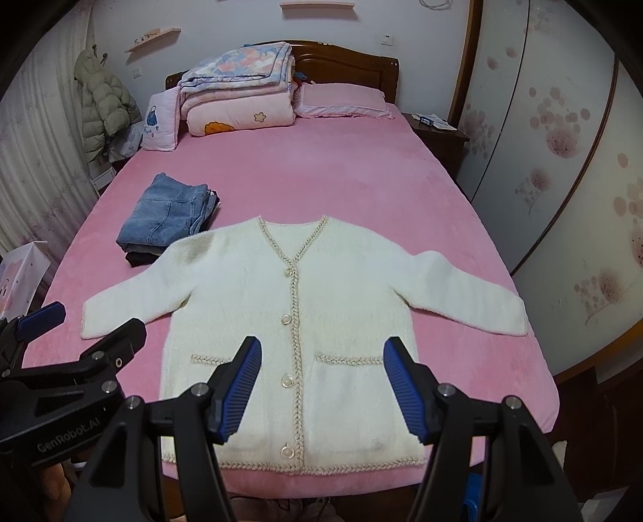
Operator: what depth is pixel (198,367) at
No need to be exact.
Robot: roughly 43 centimetres
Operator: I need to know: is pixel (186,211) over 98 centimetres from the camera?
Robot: no
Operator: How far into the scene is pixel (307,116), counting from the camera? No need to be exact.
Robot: roughly 130 centimetres
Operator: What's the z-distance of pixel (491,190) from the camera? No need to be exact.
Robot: roughly 136 centimetres
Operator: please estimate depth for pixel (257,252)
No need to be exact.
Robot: roughly 63 centimetres
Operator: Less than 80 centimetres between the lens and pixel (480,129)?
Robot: no
